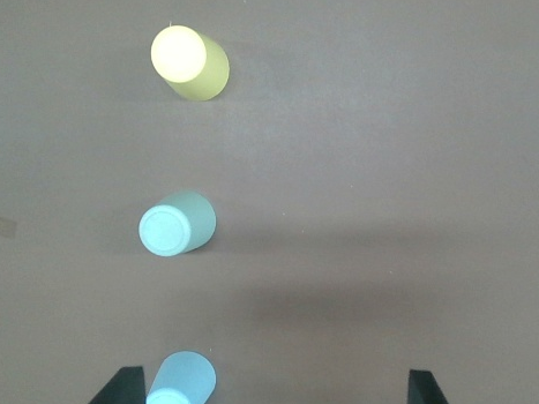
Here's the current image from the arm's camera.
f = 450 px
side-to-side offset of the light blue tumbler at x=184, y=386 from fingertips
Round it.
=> left 5 in
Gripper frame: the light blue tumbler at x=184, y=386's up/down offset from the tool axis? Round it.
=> down 7 in
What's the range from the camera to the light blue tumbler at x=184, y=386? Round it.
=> 20 in
